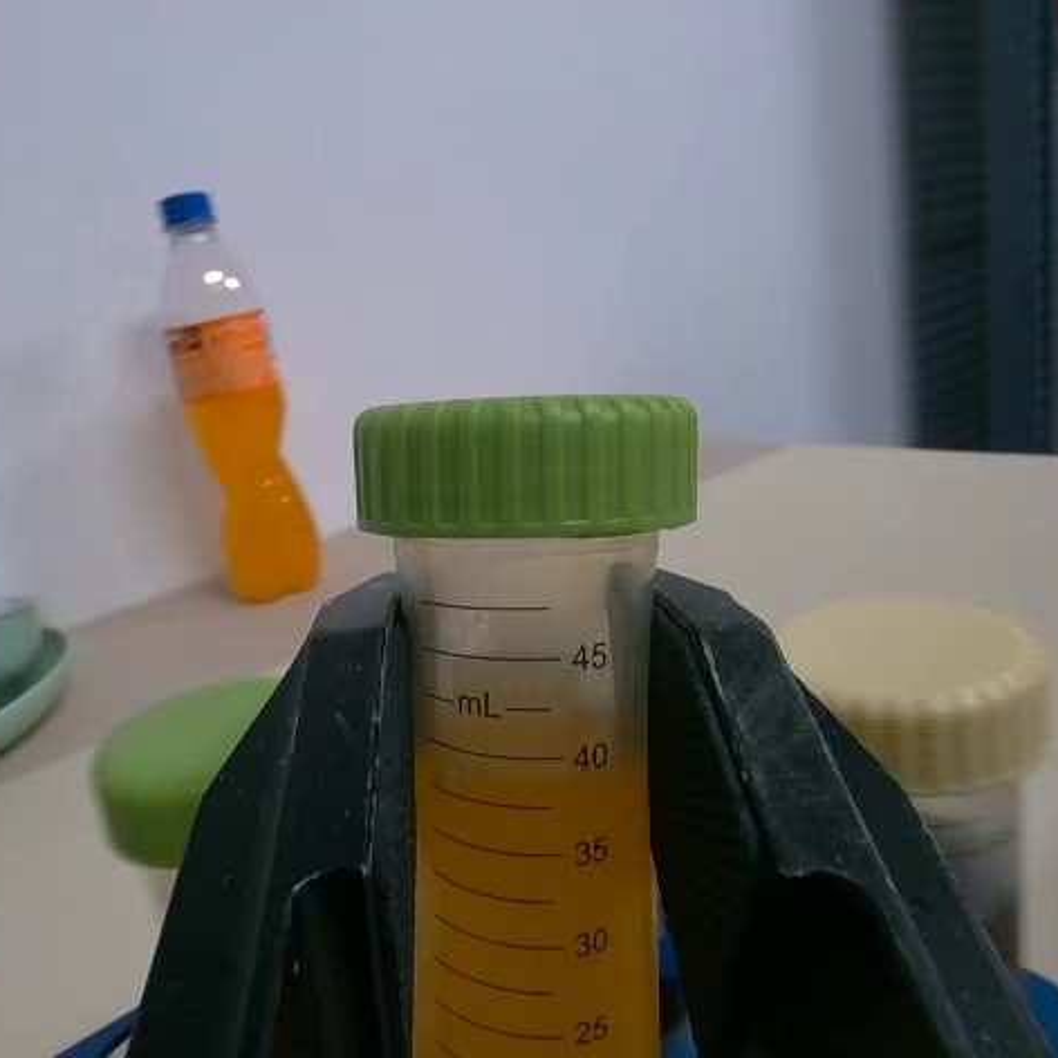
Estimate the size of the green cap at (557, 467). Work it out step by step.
Actual span ≈ 3.1 cm
Edges: (357, 467), (695, 467)
Apparent span = 695 - 357 = 338 px
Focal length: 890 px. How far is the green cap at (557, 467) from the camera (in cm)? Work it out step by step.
Distance = focal length * actual span / apparent span = 890 * 3.1 / 338 = 8.2 cm
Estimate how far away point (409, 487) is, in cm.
8.0
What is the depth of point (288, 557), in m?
0.567
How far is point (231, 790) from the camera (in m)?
0.066
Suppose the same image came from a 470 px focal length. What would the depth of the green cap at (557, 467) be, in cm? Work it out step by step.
Distance = focal length * actual span / apparent span = 470 * 3.1 / 338 = 4.3 cm
